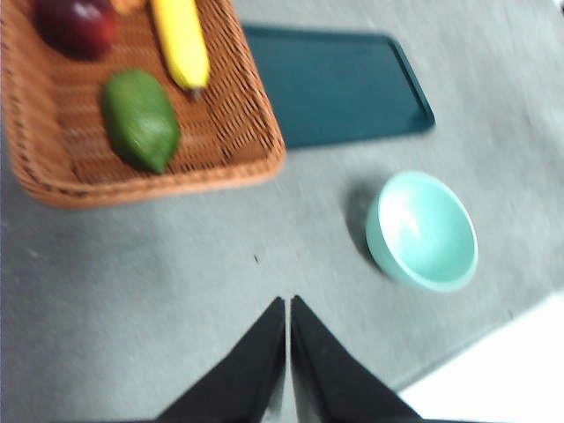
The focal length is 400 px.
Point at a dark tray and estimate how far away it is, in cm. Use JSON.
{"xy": [335, 84], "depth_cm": 49.8}
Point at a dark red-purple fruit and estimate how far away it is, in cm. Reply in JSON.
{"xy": [75, 22], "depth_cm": 31.3}
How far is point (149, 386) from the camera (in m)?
0.294
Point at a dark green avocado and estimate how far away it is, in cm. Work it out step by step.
Location: (139, 121)
Edge pixels: (106, 133), (173, 111)
Apparent span = √((173 - 106)² + (133 - 111)²) = 71 px
True span ≈ 5.4 cm
Distance = focal length · true span / apparent span = 400 · 5.4 / 71 = 30.4 cm
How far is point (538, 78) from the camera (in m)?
0.733
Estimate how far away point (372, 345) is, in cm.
38.4
